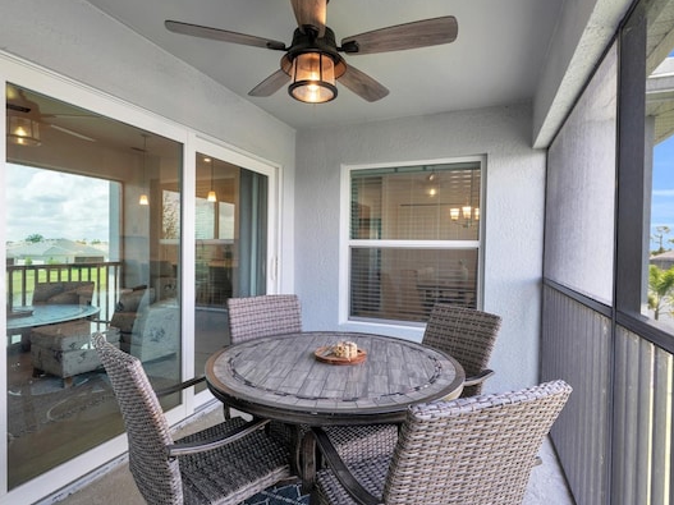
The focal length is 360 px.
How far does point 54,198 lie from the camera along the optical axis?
1.97 metres

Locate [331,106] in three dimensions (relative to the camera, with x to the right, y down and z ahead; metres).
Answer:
(-0.05, -1.35, 3.37)

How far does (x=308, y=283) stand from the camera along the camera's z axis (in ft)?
13.2

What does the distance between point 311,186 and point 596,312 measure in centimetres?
293

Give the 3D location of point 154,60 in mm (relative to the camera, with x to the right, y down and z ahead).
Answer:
(-1215, -1274, 2420)

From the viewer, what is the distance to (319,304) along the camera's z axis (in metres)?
3.96

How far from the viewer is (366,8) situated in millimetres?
1977

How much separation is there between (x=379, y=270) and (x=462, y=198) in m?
1.10

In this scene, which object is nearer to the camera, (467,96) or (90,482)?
(90,482)

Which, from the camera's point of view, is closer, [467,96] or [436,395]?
[436,395]

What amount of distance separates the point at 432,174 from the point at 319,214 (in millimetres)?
1255

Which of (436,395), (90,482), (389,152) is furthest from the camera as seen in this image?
(389,152)

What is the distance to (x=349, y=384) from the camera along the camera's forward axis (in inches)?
58.1

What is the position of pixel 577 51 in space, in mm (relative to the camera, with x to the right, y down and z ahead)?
(1088, -908, 1645)

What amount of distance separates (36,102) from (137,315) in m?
1.37

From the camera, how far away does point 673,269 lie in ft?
3.72

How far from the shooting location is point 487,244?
3.31 metres

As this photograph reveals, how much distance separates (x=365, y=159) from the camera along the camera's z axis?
377 cm

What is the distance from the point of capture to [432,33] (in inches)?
62.4

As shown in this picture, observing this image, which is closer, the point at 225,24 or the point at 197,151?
the point at 225,24

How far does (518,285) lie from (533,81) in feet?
5.47

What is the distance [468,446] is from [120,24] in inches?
110

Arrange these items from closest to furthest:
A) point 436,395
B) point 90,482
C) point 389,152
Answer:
point 436,395 → point 90,482 → point 389,152
